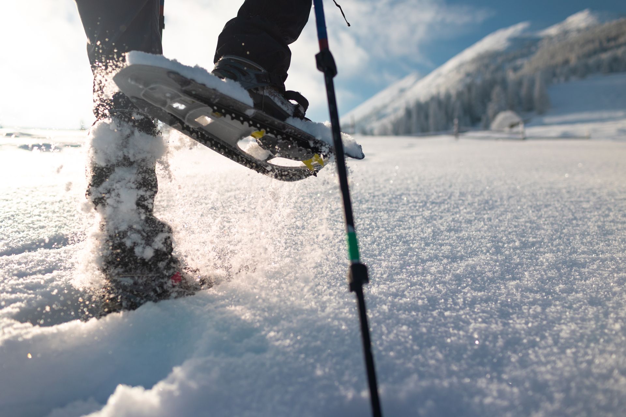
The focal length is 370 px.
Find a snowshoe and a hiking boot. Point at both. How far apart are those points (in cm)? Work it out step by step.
Snowshoe: pixel (228, 115), depth ≈ 78.6 cm
Hiking boot: pixel (148, 289), depth ≈ 73.4 cm
Difference in the image plane ≈ 39.1 cm
Depth difference = 78.6 − 73.4 = 5.2 cm
Distance = √(difference in the image plane² + depth difference²) = √(39.1² + 5.2²) = 39.4 cm
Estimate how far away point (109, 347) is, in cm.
59.5
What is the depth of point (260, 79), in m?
0.836
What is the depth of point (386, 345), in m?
0.556
